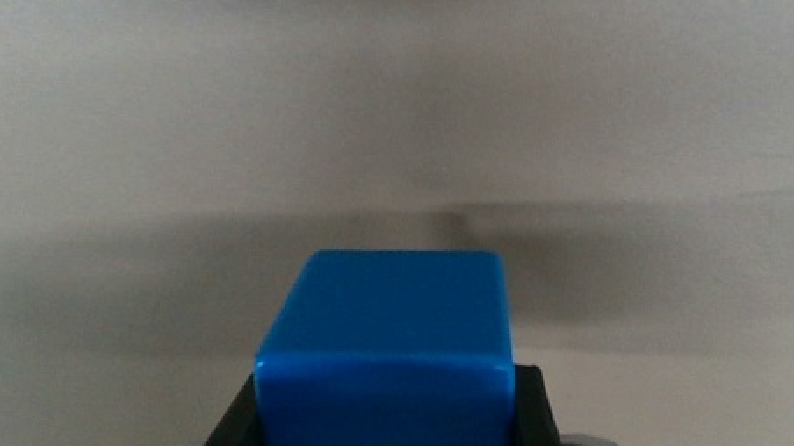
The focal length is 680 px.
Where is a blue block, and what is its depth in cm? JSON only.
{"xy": [385, 373], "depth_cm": 12.9}
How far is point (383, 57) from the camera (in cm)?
18.4
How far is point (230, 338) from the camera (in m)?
0.227
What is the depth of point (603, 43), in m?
0.174
